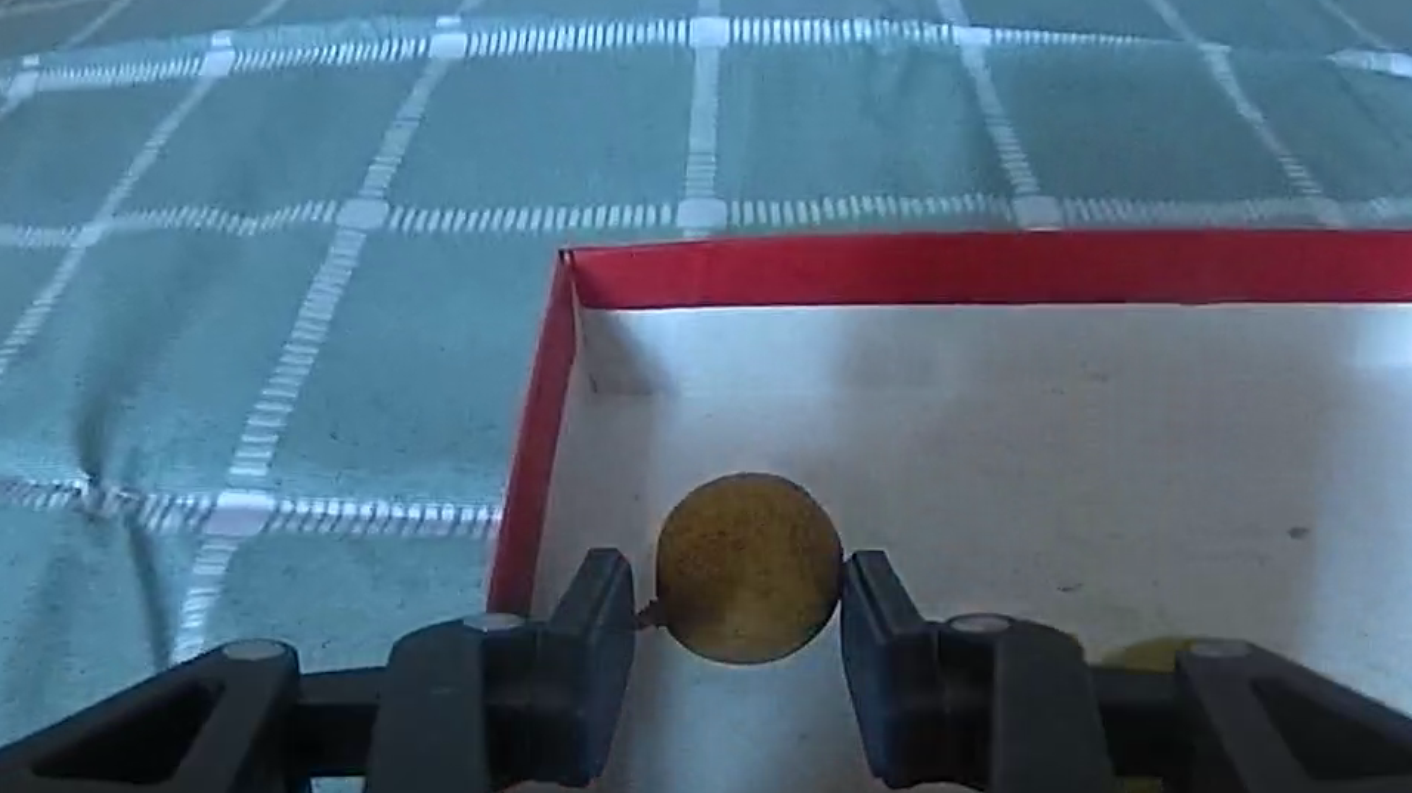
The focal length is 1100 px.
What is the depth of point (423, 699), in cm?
8.6
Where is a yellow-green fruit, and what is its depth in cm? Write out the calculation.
Pixel: (746, 570)
Edges: (733, 665), (762, 475)
Size in pixels = sqrt((762 - 733)**2 + (665 - 475)**2) = 192 px
Actual size ~ 2.9 cm
Depth = focal length * actual size / size in pixels = 1100 * 2.9 / 192 = 16.6 cm
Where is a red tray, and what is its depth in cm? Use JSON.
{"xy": [1142, 268], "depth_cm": 21.5}
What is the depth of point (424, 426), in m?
0.22
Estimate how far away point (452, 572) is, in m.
0.19
